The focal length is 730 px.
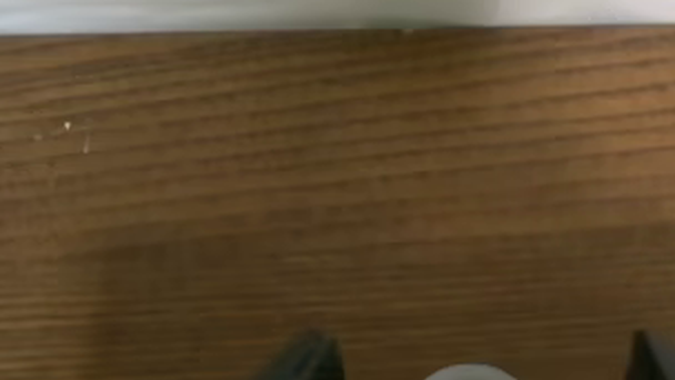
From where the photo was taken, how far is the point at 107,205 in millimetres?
252

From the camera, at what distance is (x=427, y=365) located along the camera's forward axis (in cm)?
21.3

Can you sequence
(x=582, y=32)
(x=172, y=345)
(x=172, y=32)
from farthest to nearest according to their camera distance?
(x=172, y=32), (x=582, y=32), (x=172, y=345)

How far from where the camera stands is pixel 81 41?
282 mm

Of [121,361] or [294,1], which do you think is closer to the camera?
[121,361]

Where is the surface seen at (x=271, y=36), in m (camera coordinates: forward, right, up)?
(0.269, -0.022, 0.056)

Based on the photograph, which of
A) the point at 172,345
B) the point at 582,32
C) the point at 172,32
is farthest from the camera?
the point at 172,32

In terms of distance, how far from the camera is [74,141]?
0.868 ft

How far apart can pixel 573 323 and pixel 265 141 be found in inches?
4.61

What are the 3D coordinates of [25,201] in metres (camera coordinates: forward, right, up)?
(0.258, -0.098, -0.003)

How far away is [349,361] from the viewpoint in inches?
8.55

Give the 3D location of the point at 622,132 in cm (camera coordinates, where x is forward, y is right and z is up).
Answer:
(23.3, 9.7, 1.9)

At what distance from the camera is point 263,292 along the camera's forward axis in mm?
230

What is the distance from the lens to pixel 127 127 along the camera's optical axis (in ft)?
0.864

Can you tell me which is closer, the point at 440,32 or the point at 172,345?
the point at 172,345

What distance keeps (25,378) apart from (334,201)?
3.98 inches

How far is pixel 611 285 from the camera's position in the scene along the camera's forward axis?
0.213 metres

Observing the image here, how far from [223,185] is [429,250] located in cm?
7.1

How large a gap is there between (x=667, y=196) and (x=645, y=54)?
56 mm

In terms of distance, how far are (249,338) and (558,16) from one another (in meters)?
0.151

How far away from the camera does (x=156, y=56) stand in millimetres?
274

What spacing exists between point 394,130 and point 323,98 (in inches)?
1.10
